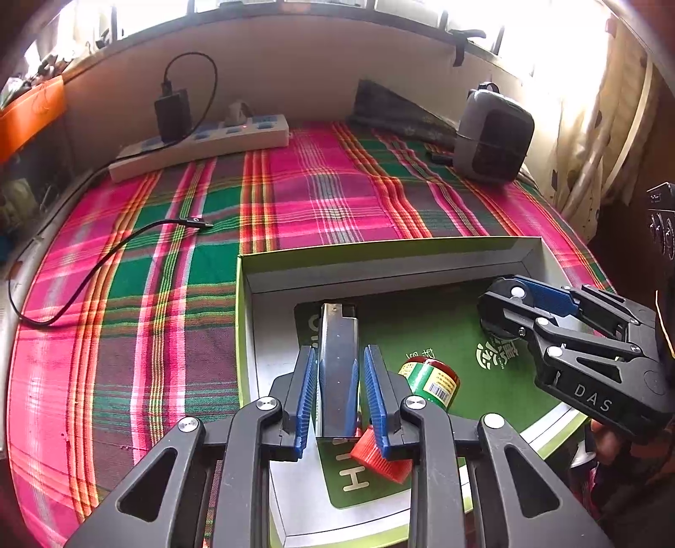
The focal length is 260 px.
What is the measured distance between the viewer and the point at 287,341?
0.141m

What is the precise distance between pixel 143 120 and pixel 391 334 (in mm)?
462

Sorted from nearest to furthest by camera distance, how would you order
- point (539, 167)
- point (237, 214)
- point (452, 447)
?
point (452, 447) → point (237, 214) → point (539, 167)

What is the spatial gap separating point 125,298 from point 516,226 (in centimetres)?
39.3

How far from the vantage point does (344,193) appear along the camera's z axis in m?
0.234

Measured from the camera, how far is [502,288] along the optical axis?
15.7 cm

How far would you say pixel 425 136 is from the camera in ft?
1.190

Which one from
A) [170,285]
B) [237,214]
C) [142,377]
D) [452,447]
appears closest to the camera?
[452,447]

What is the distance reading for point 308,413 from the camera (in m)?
0.083

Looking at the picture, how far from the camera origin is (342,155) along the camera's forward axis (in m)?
0.293

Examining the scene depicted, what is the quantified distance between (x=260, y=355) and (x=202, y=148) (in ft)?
0.893

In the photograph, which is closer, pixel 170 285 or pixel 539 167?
pixel 170 285

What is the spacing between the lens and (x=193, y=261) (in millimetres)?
168

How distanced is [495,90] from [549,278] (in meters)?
0.282

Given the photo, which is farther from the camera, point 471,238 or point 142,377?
point 471,238

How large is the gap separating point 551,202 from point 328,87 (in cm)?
51.1

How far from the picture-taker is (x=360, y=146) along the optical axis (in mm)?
317

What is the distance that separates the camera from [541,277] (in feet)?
0.591

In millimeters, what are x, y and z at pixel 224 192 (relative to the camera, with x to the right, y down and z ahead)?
(-108, -90, 221)

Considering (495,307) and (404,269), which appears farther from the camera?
(404,269)

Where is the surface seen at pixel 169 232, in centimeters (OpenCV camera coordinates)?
(-14.3, -4.6, 18.6)

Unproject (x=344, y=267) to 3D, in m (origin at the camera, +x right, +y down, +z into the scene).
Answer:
(0.005, -0.011, 0.156)

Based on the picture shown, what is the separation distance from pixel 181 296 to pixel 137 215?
133 millimetres
